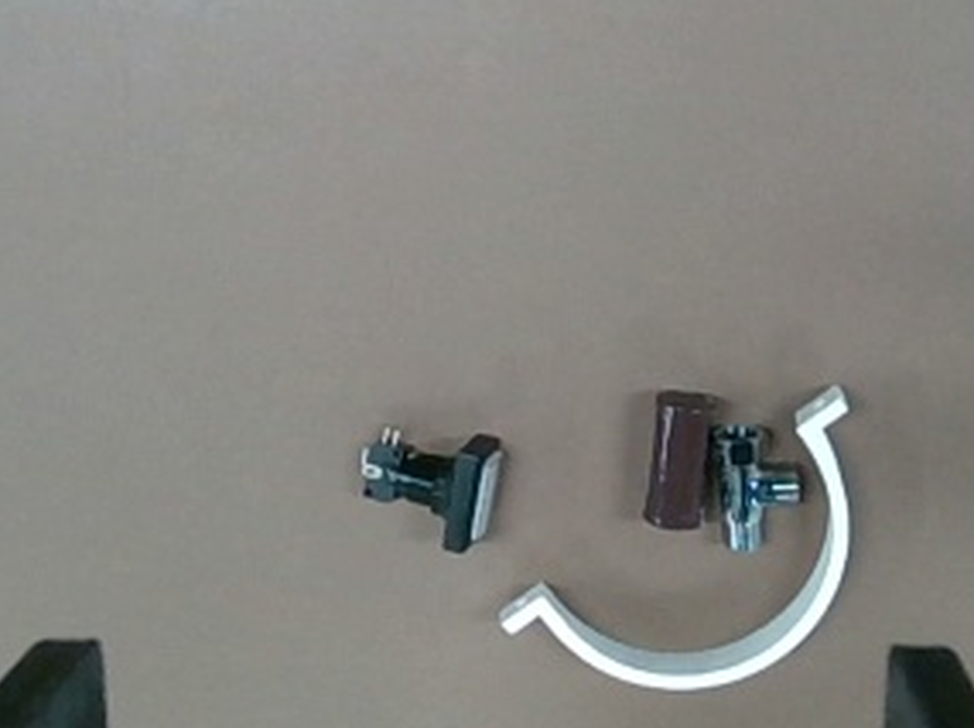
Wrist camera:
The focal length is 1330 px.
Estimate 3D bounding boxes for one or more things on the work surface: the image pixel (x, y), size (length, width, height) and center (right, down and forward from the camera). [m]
1. dark brown cylinder: [681, 418]; [0.061, 0.026, 0.023]; [0.092, 0.045, 0.641] m
2. black metal connector: [459, 490]; [0.067, 0.050, 0.026]; [-0.026, 0.060, 0.658] m
3. white curved plastic handle: [794, 623]; [0.198, 0.097, 0.021]; [0.112, 0.103, 0.655] m

